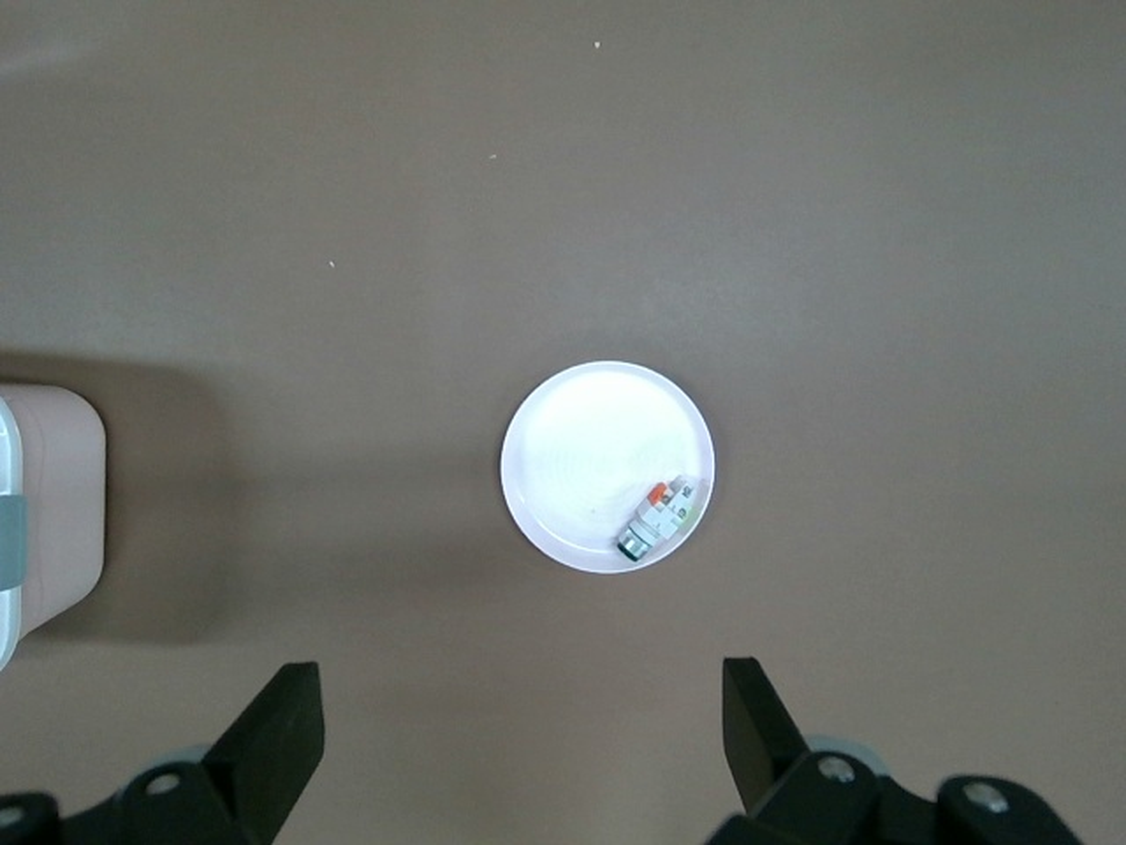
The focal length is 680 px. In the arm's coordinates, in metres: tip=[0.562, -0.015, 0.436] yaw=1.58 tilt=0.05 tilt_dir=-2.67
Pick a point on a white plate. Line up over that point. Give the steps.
White plate: at (572, 458)
Going straight down, the gripper lands at: (560, 456)
Offset right in the image ≈ 0.011 m
Offset up in the image ≈ -0.002 m
Image right, in the arm's axes = (cos(yaw), sin(yaw)) = (cos(1.58), sin(1.58)) = (-0.009, 1.000)
Image up, in the arm's axes = (-sin(yaw), cos(yaw)) = (-1.000, -0.009)
Move = offset right × image right + offset up × image up = 0.011 × (-0.009, 1.000) + (-0.002) × (-1.000, -0.009) = (0.002, 0.011) m
New position = tip + move = (0.562, -0.015) + (0.002, 0.011) = (0.564, -0.004) m
Distance to move = √(0.002² + 0.011²) = 0.011 m
Lined up before moving (within 0.02 m)? 0.011 < 0.02, so yes
